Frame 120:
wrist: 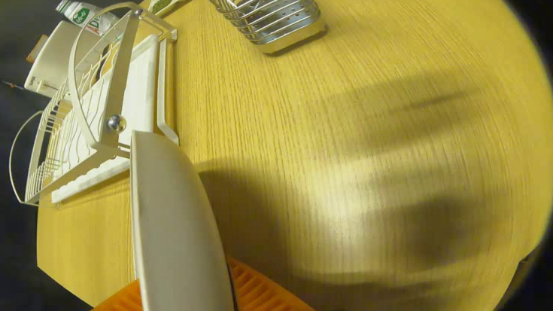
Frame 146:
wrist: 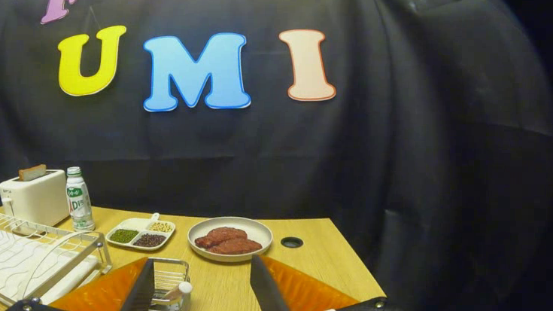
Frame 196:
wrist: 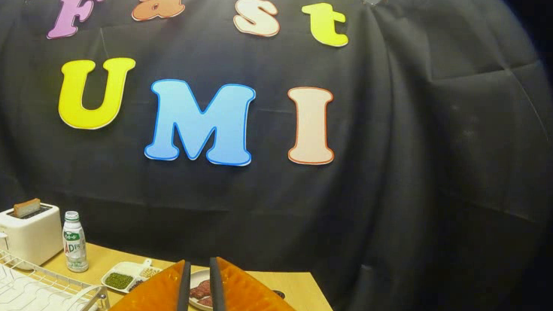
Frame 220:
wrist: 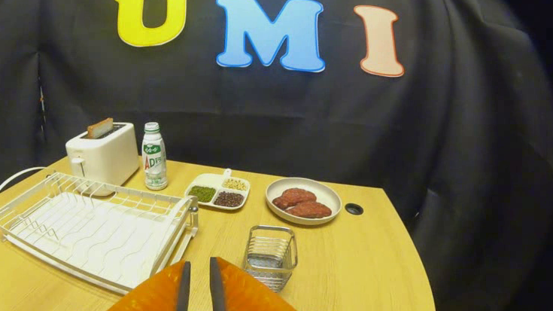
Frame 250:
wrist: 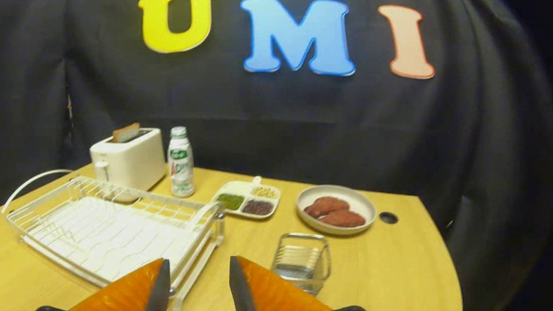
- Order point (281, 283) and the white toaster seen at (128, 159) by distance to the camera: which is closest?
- Point (281, 283).
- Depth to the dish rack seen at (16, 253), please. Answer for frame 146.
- 25.5 centimeters.
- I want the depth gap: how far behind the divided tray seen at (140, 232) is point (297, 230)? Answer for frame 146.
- 13.6 centimeters.
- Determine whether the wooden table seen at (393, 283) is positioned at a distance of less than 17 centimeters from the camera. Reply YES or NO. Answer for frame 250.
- NO.
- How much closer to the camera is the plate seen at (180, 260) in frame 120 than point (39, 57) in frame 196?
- 49.0 centimeters.
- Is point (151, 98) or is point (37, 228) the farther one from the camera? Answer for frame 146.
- Point (151, 98).
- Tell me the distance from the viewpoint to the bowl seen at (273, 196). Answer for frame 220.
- 64.1 centimeters.
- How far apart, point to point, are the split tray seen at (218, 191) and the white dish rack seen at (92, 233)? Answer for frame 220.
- 33.6 centimeters.
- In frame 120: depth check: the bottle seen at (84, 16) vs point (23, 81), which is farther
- Point (23, 81).
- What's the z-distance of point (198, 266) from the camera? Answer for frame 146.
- 42.6 centimeters.
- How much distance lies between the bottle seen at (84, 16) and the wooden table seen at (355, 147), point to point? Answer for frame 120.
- 53.1 centimeters.
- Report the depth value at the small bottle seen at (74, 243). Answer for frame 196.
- 41.4 centimeters.
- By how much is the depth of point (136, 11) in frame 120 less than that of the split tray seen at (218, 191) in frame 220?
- 38.4 centimeters.
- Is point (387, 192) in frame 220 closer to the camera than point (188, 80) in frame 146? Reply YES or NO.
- NO.
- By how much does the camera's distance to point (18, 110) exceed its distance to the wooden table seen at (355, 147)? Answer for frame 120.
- 40.3 centimeters.
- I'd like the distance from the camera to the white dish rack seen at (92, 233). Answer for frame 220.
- 36.0 centimeters.
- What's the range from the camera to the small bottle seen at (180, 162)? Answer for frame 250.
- 55.8 centimeters.
